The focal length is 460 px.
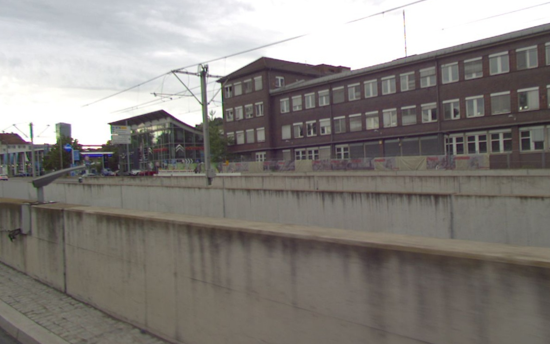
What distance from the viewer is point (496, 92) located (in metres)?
43.7

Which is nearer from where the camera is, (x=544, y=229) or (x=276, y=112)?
(x=544, y=229)

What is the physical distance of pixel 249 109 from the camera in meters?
72.9

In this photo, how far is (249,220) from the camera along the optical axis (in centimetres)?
1826

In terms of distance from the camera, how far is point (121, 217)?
2749 cm

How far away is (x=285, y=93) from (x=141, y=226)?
146ft

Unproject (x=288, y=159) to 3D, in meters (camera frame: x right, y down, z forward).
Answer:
(2.11, -1.78, 67.98)

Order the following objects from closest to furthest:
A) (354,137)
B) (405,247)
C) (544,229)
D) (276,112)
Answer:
(544,229) < (405,247) < (354,137) < (276,112)

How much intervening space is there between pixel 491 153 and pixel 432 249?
3675 centimetres

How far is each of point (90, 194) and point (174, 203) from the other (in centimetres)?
1107

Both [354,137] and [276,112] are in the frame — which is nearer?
[354,137]

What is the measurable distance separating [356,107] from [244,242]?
41.8 m

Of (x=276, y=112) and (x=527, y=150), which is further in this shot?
(x=276, y=112)

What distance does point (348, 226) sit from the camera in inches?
569

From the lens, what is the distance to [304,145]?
65031 mm

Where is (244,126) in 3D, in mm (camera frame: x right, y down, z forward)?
(-4738, -6998, 74023)

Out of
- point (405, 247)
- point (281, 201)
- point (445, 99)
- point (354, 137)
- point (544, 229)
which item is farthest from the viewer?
point (354, 137)

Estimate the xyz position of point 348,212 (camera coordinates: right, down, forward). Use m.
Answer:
(2.33, 1.24, 14.44)

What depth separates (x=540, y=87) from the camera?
133 ft

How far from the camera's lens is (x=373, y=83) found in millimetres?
55406

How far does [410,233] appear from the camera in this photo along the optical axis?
1274cm

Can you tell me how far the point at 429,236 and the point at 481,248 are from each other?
145 centimetres

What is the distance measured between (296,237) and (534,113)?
114 feet
